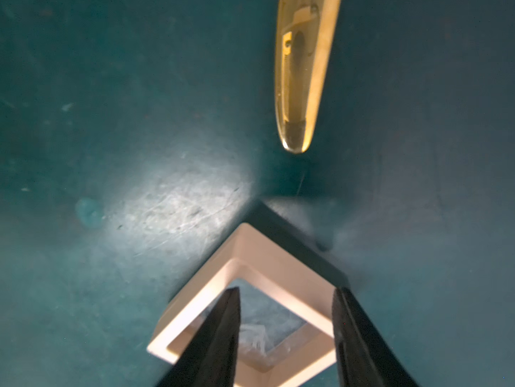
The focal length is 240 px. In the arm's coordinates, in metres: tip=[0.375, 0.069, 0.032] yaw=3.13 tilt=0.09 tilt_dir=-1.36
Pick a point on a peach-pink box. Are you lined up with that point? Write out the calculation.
Peach-pink box: at (246, 241)
Where the gripper would land: (291, 308)
Offset right in the picture ≈ -0.018 m
Offset up in the picture ≈ 0.023 m
Picture right, in the arm's axes = (cos(yaw), sin(yaw)) = (cos(3.13), sin(3.13)) = (-1.000, 0.012)
Picture up, in the arm's axes = (-sin(yaw), cos(yaw)) = (-0.012, -1.000)
Move = offset right × picture right + offset up × picture up = -0.018 × (-1.000, 0.012) + 0.023 × (-0.012, -1.000) = (0.018, -0.023) m
Goal = tip + move = (0.375, 0.069) + (0.018, -0.023) = (0.393, 0.046) m
Distance to move = √(0.018² + (-0.023)²) = 0.029 m
Lined up (within 0.02 m)? 0.029 ≥ 0.02, so no
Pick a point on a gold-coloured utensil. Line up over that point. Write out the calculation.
Gold-coloured utensil: at (298, 70)
Where the gripper would land: (291, 308)
Offset right in the picture ≈ 0.000 m
Offset up in the picture ≈ 0.081 m
Picture right, in the arm's axes = (cos(yaw), sin(yaw)) = (cos(3.13), sin(3.13)) = (-1.000, 0.012)
Picture up, in the arm's axes = (-sin(yaw), cos(yaw)) = (-0.012, -1.000)
Move = offset right × picture right + offset up × picture up = 0.000 × (-1.000, 0.012) + 0.081 × (-0.012, -1.000) = (-0.001, -0.081) m
Goal = tip + move = (0.375, 0.069) + (-0.001, -0.081) = (0.374, -0.012) m
Distance to move = √((-0.001)² + (-0.081)²) = 0.081 m
Lined up before the move (within 0.02 m)? 0.081 ≥ 0.02, so no
